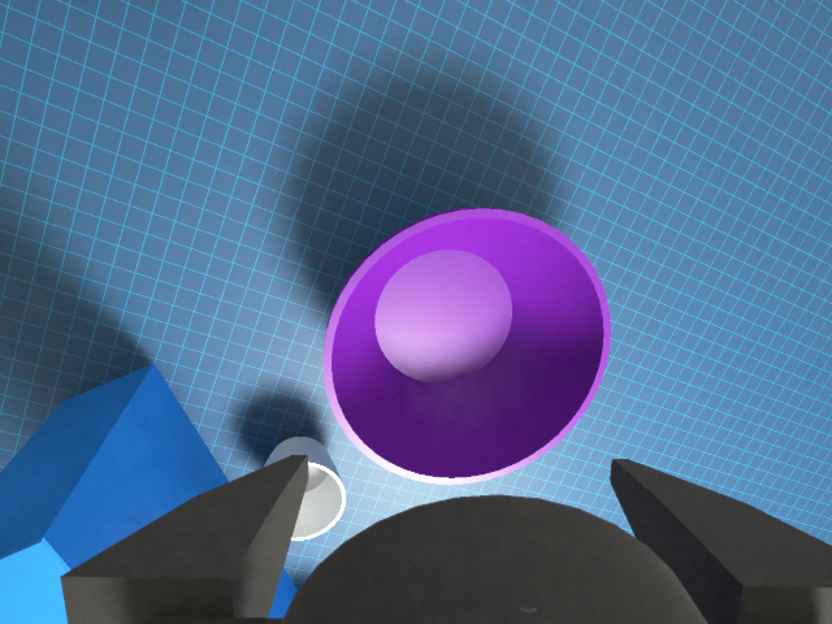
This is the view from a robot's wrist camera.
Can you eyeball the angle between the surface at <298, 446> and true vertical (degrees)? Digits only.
13
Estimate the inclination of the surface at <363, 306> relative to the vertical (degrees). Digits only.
37
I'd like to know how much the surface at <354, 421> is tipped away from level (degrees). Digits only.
79
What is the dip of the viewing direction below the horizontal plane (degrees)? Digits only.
68
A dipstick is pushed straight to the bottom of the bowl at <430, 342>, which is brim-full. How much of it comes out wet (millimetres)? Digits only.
50
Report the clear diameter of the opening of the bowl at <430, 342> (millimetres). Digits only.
119
